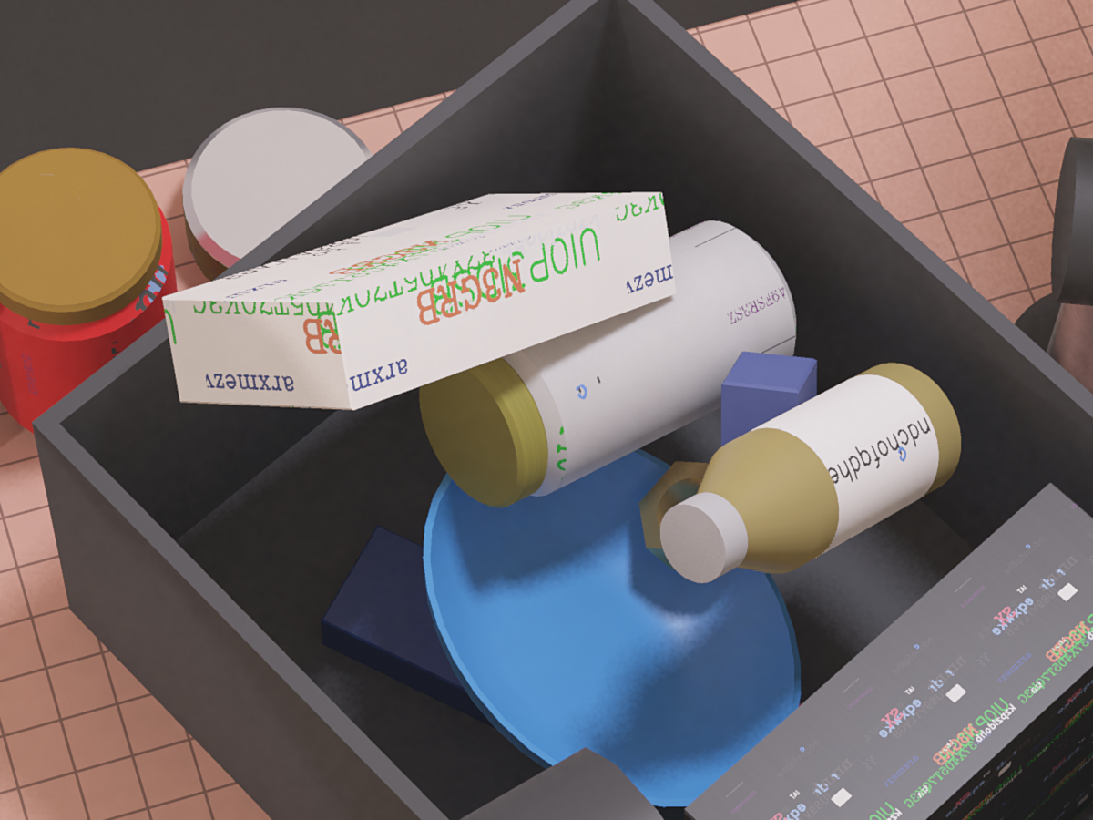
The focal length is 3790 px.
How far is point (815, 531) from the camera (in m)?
1.375
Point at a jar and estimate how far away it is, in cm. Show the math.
Pixel: (611, 375)
Edges: (446, 470), (780, 271)
Span in the image = √((780 − 446)² + (470 − 271)²) = 389 px
Actual span ≈ 15.2 cm
Depth = focal length × actual span / span in the image = 3790 × 15.2 / 389 = 148.1 cm
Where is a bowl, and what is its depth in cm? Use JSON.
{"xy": [606, 633], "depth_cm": 150.5}
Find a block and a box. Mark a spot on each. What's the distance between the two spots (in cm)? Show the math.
Block: at (763, 390), depth ≈ 144.0 cm
Box: at (418, 300), depth ≈ 134.9 cm
Gap in the image plane ≈ 13.2 cm
Depth gap = 144.0 − 134.9 = 9.1 cm
Straight-line distance = √(gap in the image plane² + depth gap²) = √(13.2² + 9.1²) = 16.0 cm
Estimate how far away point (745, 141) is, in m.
1.498
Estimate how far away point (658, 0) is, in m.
2.458
